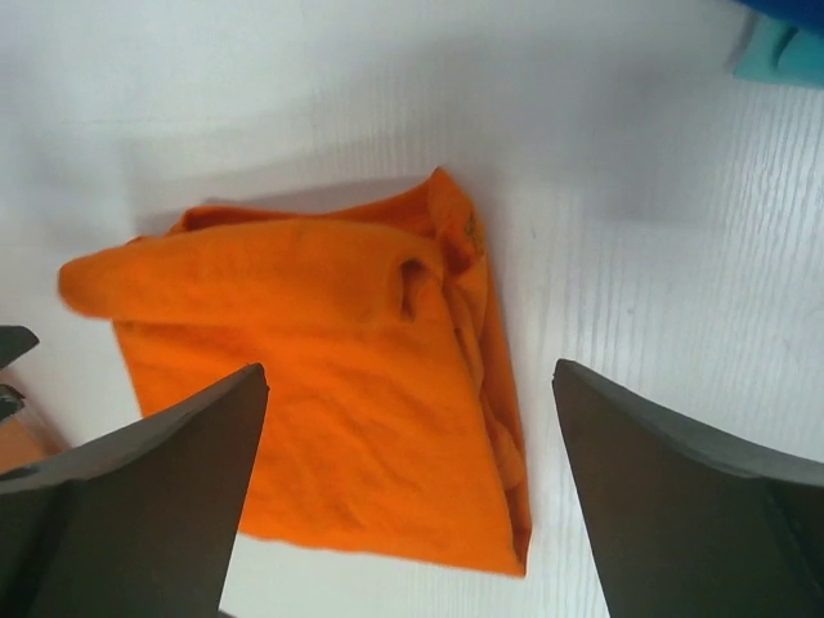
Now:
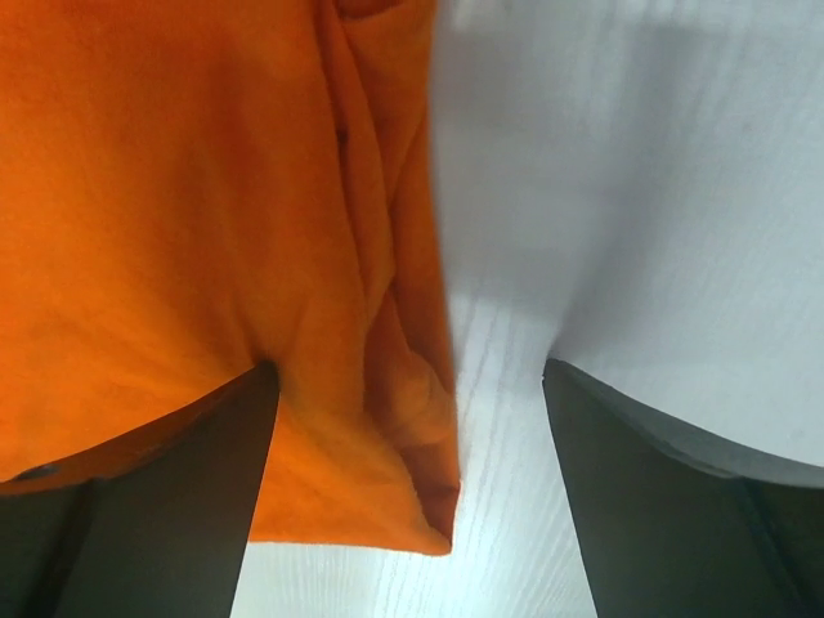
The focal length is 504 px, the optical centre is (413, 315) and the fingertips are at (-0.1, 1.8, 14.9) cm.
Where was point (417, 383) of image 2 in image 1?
[501, 437]
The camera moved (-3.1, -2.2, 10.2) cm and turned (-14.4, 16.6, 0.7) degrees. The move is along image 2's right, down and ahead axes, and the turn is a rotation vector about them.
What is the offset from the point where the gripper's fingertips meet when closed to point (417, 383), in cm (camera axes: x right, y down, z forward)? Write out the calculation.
Same point in image 1: (501, 437)
Lens distortion: small
Without the rotation = (501, 437) rotated by (14.4, -16.6, -0.7) degrees = (353, 307)
Disparity in y = 307 − 383 = -76 px
Pixels from centre = 307 − 315 = -8 px
Depth = (focal length × move down − pixels from centre × move ahead) / disparity = (504 × (-2.2) − (-8) × 10.2) / (-76) = (-1108.8 − (-81.6)) / (-76) = -1027.2 / (-76) = 13.5 cm
Right of the camera = (x − centre x) × depth / focal length = (417 − 413) × 13.5 / 504 = 0.1 cm
Down from the camera = (y − centre y) × depth / focal length = (383 − 315) × 13.5 / 504 = 1.8 cm
From the fingertips = (right, down, depth) − fingertips = (0.1, 1.8, 13.5) − (-0.1, 1.8, 14.9) = (0.2, 0.0, -1.4) cm
Would the fingertips close on that exact spot? yes
